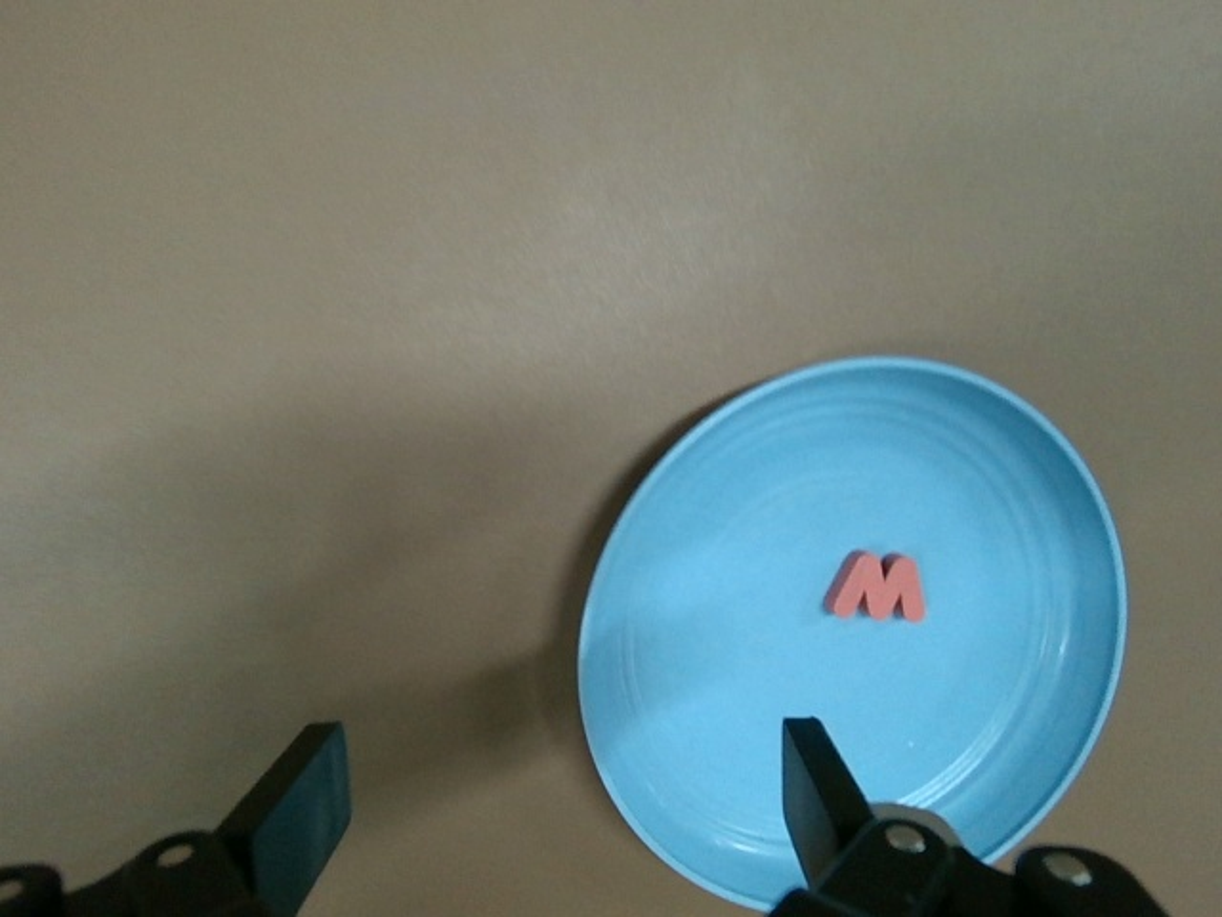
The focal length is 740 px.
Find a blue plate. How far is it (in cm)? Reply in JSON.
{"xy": [965, 715], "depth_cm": 27.9}
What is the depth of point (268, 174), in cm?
22.5
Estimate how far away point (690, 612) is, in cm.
25.8
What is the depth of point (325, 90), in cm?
22.5
